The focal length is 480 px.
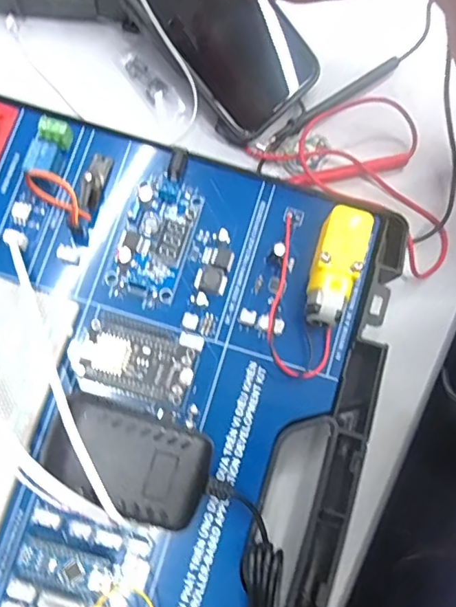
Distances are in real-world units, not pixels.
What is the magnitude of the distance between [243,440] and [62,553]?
108mm

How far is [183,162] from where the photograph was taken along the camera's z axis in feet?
0.935

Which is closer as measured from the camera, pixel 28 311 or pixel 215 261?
pixel 28 311

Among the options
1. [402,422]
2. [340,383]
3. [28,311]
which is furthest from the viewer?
[402,422]

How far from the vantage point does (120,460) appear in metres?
0.213

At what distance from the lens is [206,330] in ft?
0.880

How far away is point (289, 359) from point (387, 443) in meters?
0.088

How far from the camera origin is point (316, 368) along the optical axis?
0.273m

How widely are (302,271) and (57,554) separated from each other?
20.0 centimetres

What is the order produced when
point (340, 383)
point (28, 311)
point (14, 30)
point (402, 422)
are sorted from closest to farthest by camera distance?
point (28, 311) < point (340, 383) < point (402, 422) < point (14, 30)

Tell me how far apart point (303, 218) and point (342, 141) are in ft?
0.317

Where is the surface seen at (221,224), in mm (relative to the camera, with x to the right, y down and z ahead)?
(-6, -43, 284)

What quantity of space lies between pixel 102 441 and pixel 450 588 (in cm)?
21.0

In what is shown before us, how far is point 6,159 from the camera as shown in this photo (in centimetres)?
27.6

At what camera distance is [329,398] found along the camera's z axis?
0.270m

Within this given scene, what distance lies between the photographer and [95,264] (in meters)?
0.271

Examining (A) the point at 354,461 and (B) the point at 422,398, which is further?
(B) the point at 422,398

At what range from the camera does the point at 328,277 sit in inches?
10.39

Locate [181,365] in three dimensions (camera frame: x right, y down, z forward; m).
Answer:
(-0.025, 0.034, 0.249)

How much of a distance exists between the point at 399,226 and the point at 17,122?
22.9 centimetres

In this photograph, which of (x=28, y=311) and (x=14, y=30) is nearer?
(x=28, y=311)

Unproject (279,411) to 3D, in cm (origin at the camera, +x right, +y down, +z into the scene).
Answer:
(2.7, 6.1, 26.4)

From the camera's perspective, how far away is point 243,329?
27.2 centimetres
